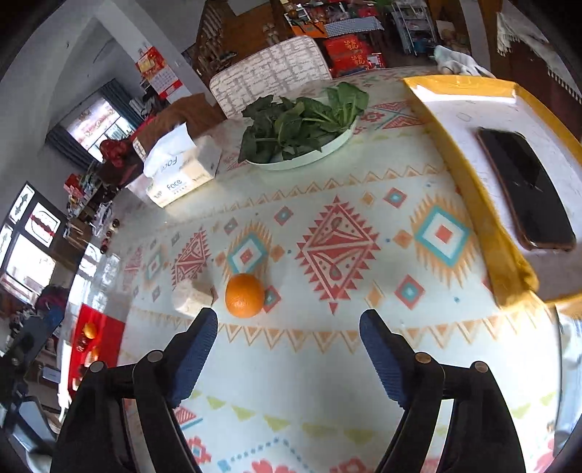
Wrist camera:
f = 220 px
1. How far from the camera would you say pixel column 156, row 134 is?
About 75.6 cm from the camera.
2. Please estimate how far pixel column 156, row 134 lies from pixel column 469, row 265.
The distance is about 107.8 cm.
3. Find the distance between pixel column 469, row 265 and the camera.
It's 12.6 cm away.
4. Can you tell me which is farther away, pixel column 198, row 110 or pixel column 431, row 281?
Probably pixel column 198, row 110.
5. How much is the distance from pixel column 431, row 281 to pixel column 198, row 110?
About 91.1 cm.
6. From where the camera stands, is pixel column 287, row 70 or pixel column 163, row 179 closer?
Pixel column 163, row 179 is closest.
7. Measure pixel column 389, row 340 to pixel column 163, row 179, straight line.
39.8 cm
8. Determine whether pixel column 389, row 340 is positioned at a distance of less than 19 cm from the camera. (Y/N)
Y
